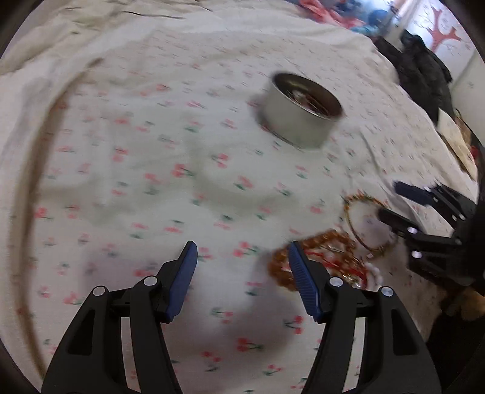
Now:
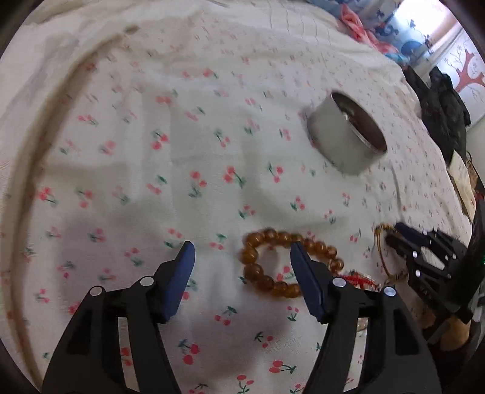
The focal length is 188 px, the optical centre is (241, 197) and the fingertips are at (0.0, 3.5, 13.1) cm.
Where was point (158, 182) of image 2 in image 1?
[122, 187]
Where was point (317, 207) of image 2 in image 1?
[268, 183]
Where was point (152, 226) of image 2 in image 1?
[121, 223]
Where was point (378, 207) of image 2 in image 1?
[348, 174]
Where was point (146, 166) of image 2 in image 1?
[112, 177]
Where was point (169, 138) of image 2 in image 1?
[128, 151]
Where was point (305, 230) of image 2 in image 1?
[259, 206]
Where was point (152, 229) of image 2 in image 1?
[121, 226]
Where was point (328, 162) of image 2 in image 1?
[281, 141]
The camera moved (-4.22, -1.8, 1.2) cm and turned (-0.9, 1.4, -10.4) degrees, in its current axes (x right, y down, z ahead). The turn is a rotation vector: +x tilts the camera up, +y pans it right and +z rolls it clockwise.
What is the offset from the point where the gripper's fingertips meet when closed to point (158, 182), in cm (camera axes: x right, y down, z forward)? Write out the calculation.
Same point in image 1: (122, 187)
Lens distortion: too large to triangulate
Depth by eye ≈ 12.0 cm
Right of the camera ≈ -5.7 cm
Down from the camera ≈ -1.1 cm
From the fingertips = (right, down, depth) − fingertips = (-5.7, -1.1, 12.0) − (0.0, 3.5, 13.1) = (-5.7, -4.6, -1.1) cm
Between the fingers? no
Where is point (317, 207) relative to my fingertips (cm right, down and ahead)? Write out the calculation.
Same point in image 1: (268, 183)
Lens distortion: too large to triangulate
Depth by eye ≈ 14.6 cm
Right of the camera ≈ 6.3 cm
Down from the camera ≈ 0.8 cm
From the fingertips = (right, down, depth) − fingertips = (6.3, 0.8, 14.6) − (0.0, 3.5, 13.1) = (6.3, -2.7, 1.5) cm
Between the fingers? no
